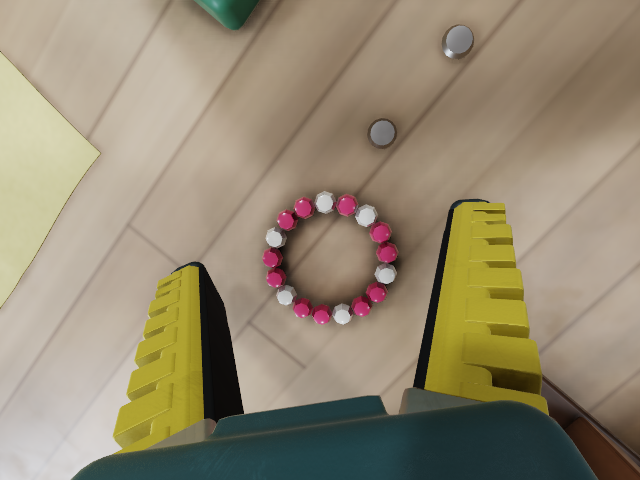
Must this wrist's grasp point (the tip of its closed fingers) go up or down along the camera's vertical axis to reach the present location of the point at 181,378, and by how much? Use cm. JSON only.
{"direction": "down", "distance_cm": 2.6}

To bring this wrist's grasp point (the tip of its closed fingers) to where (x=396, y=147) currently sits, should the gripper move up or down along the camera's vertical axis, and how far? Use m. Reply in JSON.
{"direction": "up", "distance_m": 0.053}

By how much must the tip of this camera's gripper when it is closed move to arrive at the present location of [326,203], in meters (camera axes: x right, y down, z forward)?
(0.000, -0.026, 0.007)

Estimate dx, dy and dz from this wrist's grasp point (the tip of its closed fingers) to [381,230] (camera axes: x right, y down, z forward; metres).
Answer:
(0.026, -0.013, 0.007)

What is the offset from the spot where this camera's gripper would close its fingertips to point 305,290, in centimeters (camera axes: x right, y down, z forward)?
(-1.1, 1.8, 2.7)

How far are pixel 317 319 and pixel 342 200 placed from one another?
6.1 cm

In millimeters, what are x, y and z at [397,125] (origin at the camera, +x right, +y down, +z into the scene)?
(37, -54, 148)

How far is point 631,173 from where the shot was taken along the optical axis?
142 millimetres

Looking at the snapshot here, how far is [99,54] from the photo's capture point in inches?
6.12

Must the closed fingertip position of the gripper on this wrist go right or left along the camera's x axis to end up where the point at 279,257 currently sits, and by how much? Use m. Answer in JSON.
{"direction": "left", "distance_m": 0.023}

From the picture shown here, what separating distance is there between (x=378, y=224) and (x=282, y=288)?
0.058 meters

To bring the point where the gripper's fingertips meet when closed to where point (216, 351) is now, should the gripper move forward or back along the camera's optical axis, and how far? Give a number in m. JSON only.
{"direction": "back", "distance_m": 0.045}

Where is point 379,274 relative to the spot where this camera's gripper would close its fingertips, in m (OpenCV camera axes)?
(0.026, 0.008, 0.011)

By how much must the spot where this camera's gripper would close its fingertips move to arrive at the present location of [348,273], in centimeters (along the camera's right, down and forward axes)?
(1.2, 0.8, 2.3)

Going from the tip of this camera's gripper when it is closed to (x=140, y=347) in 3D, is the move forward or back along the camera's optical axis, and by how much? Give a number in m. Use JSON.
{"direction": "back", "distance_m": 0.046}

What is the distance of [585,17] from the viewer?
13.3 cm

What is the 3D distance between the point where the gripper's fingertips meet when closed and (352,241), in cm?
2.5

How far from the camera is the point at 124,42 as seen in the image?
15.3 cm

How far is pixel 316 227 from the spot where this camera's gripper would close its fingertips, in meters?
0.026

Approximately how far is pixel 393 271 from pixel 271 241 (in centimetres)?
6.1
